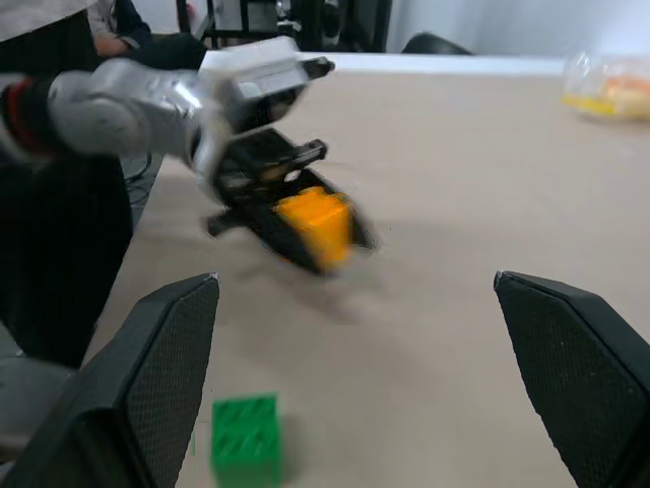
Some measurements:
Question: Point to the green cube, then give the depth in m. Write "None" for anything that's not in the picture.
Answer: [245, 439], 0.171 m

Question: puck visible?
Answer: no

